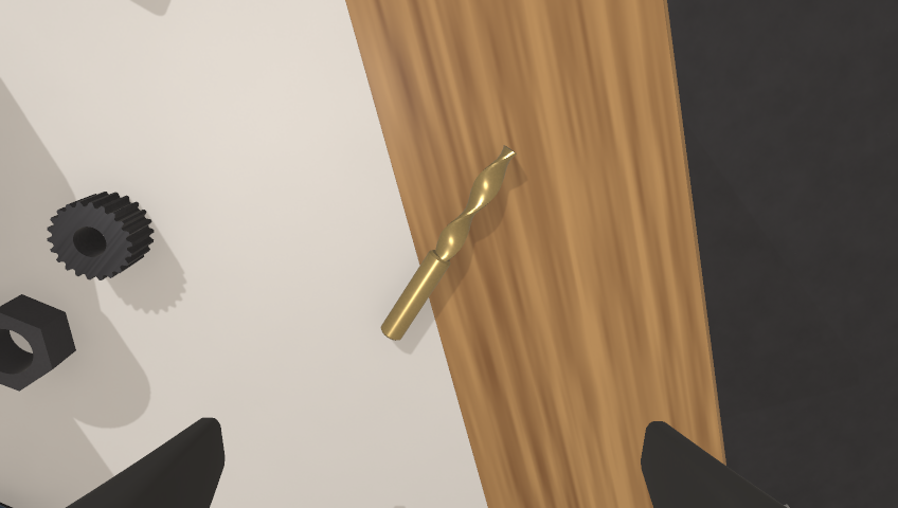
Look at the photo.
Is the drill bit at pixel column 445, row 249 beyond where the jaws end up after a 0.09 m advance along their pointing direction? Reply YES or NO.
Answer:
NO
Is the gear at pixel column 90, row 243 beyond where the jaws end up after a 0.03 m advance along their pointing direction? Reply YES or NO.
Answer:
YES
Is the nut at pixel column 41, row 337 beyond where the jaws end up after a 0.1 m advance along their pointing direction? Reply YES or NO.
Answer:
NO
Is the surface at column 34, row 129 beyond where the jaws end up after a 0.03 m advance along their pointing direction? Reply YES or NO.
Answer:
YES
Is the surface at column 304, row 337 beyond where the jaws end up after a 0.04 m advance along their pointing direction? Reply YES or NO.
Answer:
YES
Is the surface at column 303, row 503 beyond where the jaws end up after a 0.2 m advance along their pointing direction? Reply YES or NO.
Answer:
NO
